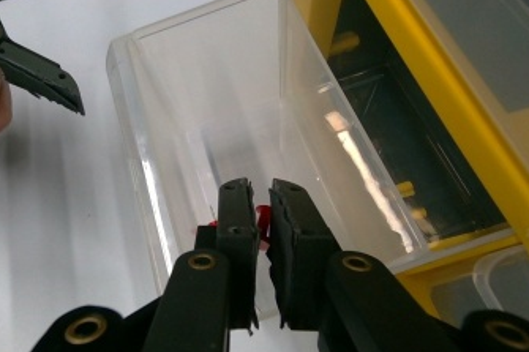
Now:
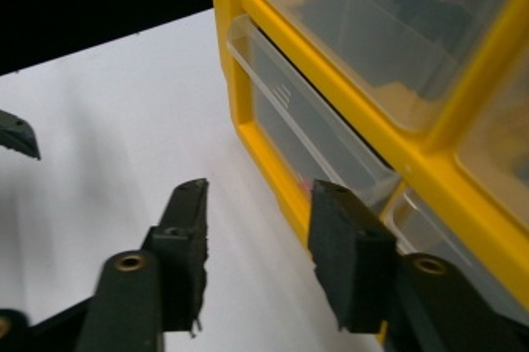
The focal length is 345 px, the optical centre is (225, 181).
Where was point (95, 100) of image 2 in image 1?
[137, 30]
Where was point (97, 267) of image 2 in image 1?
[139, 223]
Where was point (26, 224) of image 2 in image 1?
[69, 170]
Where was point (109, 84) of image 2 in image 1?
[153, 10]
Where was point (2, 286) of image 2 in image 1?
[50, 231]
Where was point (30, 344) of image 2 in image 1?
on the gripper
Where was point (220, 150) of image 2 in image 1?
[273, 105]
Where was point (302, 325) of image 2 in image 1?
hidden
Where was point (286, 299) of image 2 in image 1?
hidden
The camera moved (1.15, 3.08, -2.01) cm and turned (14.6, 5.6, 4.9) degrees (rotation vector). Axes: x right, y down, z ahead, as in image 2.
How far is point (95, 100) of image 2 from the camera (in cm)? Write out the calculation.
In image 1: (137, 30)
Lens distortion: small
With the camera's turn undone = (137, 30) rotated by (-14.6, -5.6, -4.9) degrees = (99, 132)
Disparity in y = 132 - 100 = 32 px
Pixels from centre = 132 - 181 = -49 px
Depth = (focal length · move down - pixels from centre · move ahead) / disparity = (345 · 3.08 - (-49) · (-2.01)) / 32 = (1062.6 - 98.49) / 32 = 964.11 / 32 = 30.1 cm
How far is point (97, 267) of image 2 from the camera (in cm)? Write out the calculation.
In image 1: (139, 223)
Lens distortion: small
With the camera's turn undone = (139, 223) rotated by (-14.6, -5.6, -4.9) degrees = (103, 330)
Disparity in y = 330 - 267 = 63 px
Pixels from centre = 330 - 181 = 149 px
Depth = (focal length · move down - pixels from centre · move ahead) / disparity = (345 · 3.08 - 149 · (-2.01)) / 63 = (1062.6 - (-299.49)) / 63 = 1362.09 / 63 = 21.6 cm
